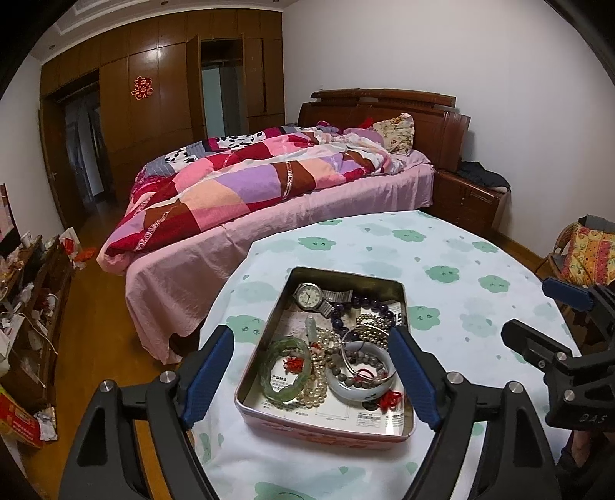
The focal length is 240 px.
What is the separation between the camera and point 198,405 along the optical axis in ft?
0.218

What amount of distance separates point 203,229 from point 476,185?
65.13 inches

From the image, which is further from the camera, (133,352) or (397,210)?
(397,210)

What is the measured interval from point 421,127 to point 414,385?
6.556ft

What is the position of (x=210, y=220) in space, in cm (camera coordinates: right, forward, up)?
(-36.1, 79.4, 16.3)

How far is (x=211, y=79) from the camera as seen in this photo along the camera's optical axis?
2.705 metres

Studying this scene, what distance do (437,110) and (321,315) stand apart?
192.7cm

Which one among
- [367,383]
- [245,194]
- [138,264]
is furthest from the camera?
[245,194]

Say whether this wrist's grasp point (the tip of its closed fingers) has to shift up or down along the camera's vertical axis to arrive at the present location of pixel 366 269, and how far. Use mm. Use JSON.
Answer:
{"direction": "up", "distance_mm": 29}

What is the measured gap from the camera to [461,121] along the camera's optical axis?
4.121ft

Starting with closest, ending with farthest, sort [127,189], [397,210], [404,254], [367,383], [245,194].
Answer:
[367,383] < [404,254] < [245,194] < [397,210] < [127,189]

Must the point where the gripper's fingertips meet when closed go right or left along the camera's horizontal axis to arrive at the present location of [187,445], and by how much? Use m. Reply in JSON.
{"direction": "left", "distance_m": 0.033}

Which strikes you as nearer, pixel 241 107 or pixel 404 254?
pixel 404 254

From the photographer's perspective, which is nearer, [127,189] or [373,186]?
[373,186]

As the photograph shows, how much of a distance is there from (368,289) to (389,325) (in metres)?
0.059

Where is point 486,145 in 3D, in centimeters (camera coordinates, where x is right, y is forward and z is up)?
(137.9, 128.8, 93.3)

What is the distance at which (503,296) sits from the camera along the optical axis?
305mm

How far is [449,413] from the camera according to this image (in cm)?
5.2

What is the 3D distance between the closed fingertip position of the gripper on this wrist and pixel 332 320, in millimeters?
167

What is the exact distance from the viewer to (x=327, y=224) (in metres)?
0.487

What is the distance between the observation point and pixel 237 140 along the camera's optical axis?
186.7 cm

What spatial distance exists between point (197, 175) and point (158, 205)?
23.9 cm

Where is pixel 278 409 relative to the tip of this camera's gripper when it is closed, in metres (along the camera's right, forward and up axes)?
(-0.030, 0.063, -0.102)

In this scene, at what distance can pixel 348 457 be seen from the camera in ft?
0.518

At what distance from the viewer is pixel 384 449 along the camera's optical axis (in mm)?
162

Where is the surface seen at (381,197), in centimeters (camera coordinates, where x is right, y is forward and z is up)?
(39.2, 121.7, 36.8)

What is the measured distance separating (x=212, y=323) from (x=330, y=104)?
269.9 centimetres
